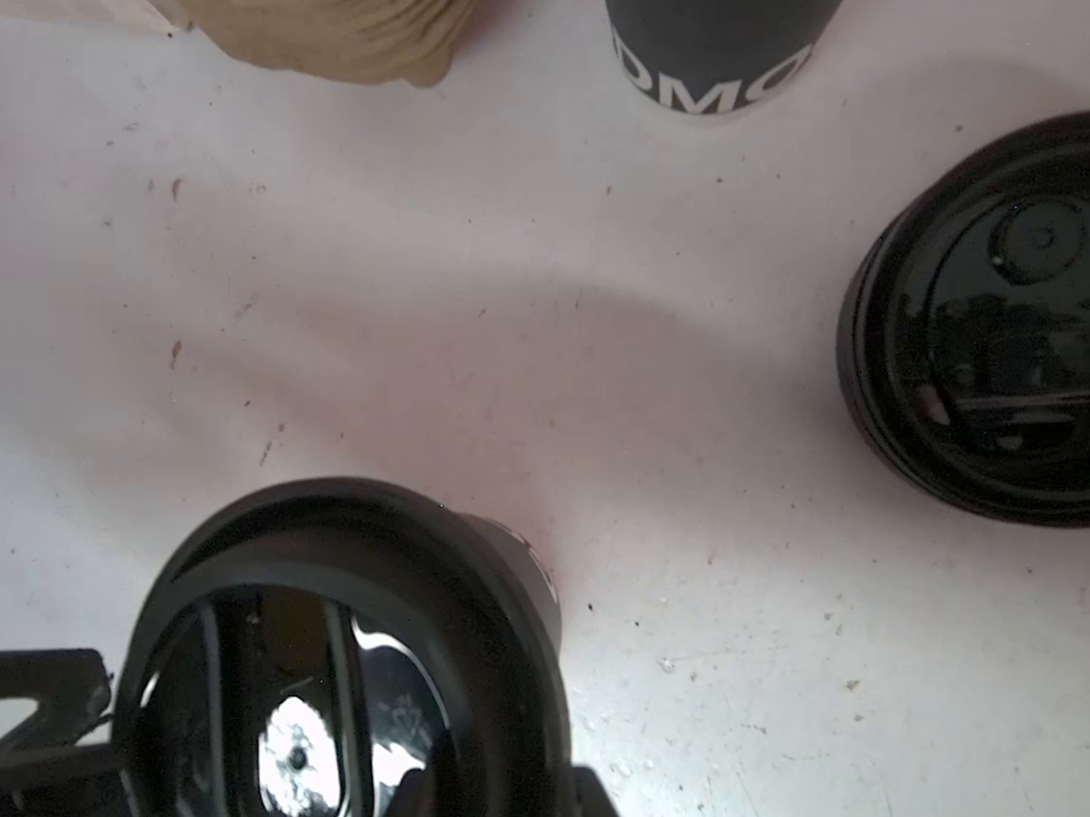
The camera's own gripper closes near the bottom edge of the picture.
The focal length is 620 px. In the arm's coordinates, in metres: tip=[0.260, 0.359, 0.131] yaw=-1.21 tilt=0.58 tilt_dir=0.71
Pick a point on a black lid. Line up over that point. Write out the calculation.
Black lid: at (303, 729)
Going straight down, the gripper lands at: (503, 798)
Gap right in the picture ≈ -0.036 m
Gap up in the picture ≈ 0.006 m
Picture right, in the arm's axes = (cos(yaw), sin(yaw)) = (cos(-1.21), sin(-1.21)) = (0.353, -0.936)
Picture up, in the arm's axes = (-sin(yaw), cos(yaw)) = (0.936, 0.353)
Move = gap right × picture right + gap up × picture up = -0.036 × (0.353, -0.936) + 0.006 × (0.936, 0.353) = (-0.007, 0.036) m
Goal = tip + move = (0.260, 0.359) + (-0.007, 0.036) = (0.253, 0.395) m
Distance to move = √((-0.007)² + 0.036²) = 0.037 m
Already lined up (within 0.02 m)? 0.037 ≥ 0.02, so no
